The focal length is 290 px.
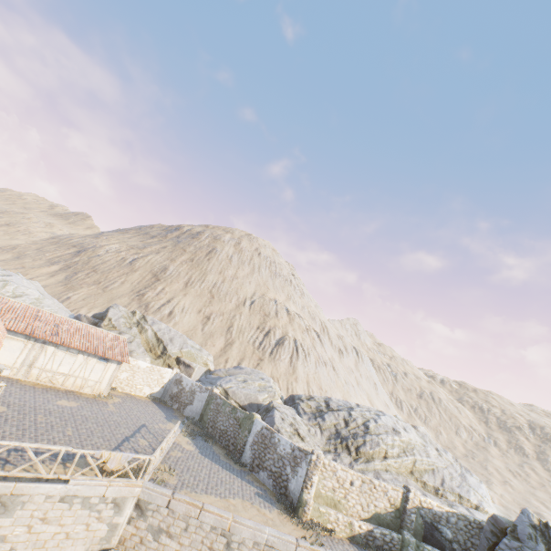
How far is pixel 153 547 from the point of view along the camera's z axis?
488 inches

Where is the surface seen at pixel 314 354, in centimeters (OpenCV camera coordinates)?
(831, 1727, 6358)

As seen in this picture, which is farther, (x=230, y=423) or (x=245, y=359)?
(x=245, y=359)

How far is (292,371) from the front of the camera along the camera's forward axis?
54038mm

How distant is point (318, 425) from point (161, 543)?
15.7 meters

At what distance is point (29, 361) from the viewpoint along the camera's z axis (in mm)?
20088

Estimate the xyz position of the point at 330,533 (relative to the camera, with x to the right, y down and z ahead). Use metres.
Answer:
(2.85, 13.45, 15.34)

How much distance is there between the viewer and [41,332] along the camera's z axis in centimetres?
2020

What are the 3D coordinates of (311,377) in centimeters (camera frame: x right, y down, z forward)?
(680, 1958, 5606)

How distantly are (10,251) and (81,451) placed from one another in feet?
255

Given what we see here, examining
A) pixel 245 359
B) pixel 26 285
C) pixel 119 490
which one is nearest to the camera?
pixel 119 490

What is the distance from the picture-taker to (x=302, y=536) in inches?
548

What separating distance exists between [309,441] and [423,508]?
26.4 ft

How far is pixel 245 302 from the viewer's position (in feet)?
231

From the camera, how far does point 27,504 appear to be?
10355 millimetres

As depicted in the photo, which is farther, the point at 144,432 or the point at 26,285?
the point at 26,285

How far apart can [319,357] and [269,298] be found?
64.8ft

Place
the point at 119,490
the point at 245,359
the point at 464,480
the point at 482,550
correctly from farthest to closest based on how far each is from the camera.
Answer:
the point at 245,359, the point at 464,480, the point at 482,550, the point at 119,490

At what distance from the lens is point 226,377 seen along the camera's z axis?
30.4m

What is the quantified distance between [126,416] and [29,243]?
82.1 meters

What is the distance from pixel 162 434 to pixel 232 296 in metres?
50.8

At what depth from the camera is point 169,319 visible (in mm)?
54291

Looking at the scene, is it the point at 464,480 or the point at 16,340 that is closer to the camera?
the point at 16,340
